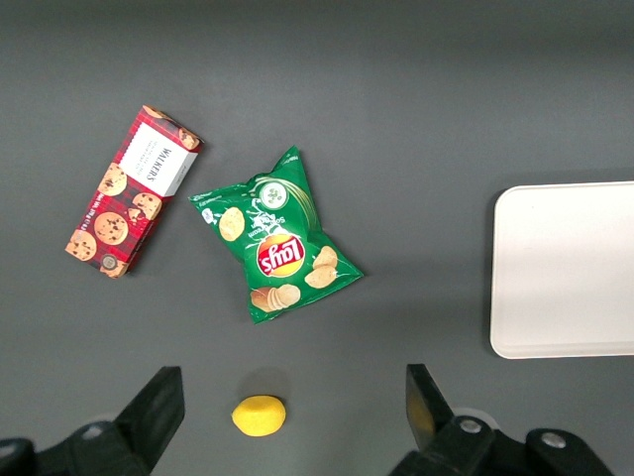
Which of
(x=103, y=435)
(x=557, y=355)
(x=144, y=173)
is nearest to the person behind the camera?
(x=103, y=435)

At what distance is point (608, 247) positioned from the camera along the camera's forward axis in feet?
1.79

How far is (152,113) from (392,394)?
1.724ft

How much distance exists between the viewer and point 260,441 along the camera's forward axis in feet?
2.00

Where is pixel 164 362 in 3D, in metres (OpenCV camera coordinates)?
(-0.239, 0.184, 0.589)

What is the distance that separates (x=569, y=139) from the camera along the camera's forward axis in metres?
0.52

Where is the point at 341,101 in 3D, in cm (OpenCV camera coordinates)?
(2.9, -18.9, 51.3)

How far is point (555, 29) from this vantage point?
1.630ft

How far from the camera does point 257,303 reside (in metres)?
0.53

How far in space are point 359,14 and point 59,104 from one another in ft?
1.36

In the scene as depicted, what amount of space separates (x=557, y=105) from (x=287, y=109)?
14.31 inches

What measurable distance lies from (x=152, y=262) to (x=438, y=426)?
0.53 meters

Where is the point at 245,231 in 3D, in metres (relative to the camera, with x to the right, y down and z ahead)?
(-0.097, -0.015, 0.500)

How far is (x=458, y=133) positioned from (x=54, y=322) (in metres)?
0.64

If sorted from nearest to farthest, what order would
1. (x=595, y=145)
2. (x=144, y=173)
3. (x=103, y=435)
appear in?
(x=103, y=435)
(x=144, y=173)
(x=595, y=145)

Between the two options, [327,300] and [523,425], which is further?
[523,425]

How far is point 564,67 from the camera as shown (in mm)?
506

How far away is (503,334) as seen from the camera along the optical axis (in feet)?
1.87

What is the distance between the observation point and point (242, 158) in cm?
52.8

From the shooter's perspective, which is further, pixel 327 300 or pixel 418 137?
pixel 327 300

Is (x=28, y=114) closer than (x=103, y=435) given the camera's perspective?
No

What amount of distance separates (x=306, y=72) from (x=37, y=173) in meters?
0.40

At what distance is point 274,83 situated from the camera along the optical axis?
51.0 cm
